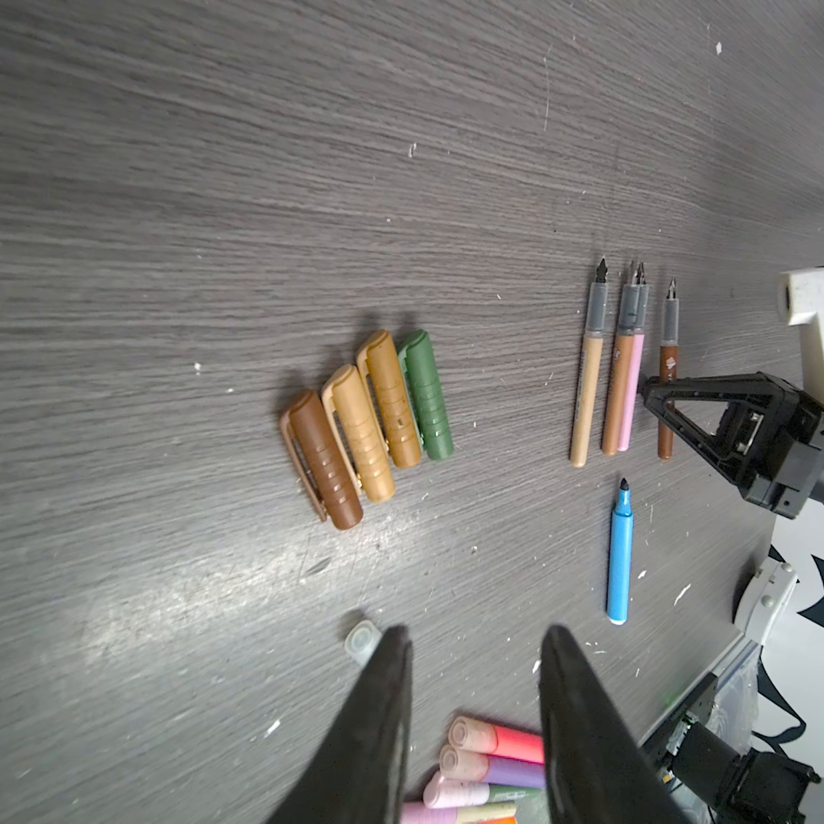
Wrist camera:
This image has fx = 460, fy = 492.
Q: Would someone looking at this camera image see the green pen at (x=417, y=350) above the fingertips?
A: yes
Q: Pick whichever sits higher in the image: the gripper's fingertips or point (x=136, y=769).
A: the gripper's fingertips
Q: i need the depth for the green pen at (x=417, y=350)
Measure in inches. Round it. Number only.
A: 8
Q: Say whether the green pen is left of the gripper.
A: yes
